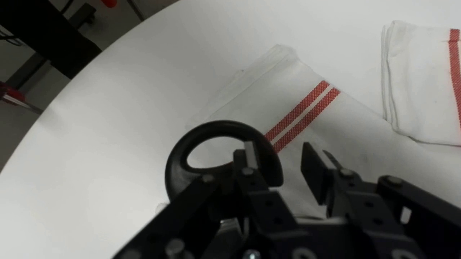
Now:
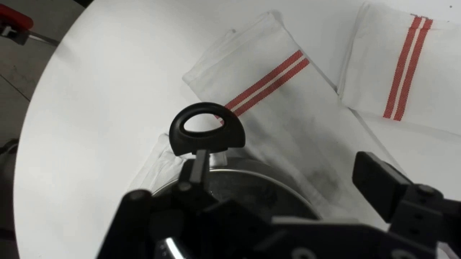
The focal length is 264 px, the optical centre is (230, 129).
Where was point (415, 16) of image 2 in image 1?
[451, 29]
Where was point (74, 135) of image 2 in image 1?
[43, 219]
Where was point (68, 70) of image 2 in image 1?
[50, 137]
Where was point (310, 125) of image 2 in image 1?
[363, 166]
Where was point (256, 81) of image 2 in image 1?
[279, 120]
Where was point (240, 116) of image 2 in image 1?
hidden
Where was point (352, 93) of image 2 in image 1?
[408, 118]
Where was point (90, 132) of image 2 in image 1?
[65, 212]
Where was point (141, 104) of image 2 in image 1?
[135, 167]
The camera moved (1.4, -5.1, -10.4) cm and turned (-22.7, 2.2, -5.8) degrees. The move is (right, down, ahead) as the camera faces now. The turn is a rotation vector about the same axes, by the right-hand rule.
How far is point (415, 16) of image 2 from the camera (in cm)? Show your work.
Match in image 1: (451, 29)
Lens distortion: small
With the camera's turn undone = (451, 29) rotated by (22.7, -2.2, 5.8) degrees = (504, -82)
Parallax in y = -82 - 16 = -98 px
Pixels from centre = -82 - 129 = -211 px
Depth = (focal length * move down - pixels from centre * move ahead) / parallax = (264 * (-5.1) - (-211) * (-10.4)) / (-98) = (-1346.4 - 2194.4) / (-98) = -3540.8 / (-98) = 36.1 cm
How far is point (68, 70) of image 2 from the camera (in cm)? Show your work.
Match in image 1: (50, 137)
Lens distortion: small
With the camera's turn undone = (50, 137) rotated by (22.7, -2.2, 5.8) degrees = (24, 5)
Parallax in y = 5 - 70 = -65 px
Pixels from centre = 5 - 129 = -124 px
Depth = (focal length * move down - pixels from centre * move ahead) / parallax = (264 * (-5.1) - (-124) * (-10.4)) / (-65) = (-1346.4 - 1289.6) / (-65) = -2636 / (-65) = 40.6 cm
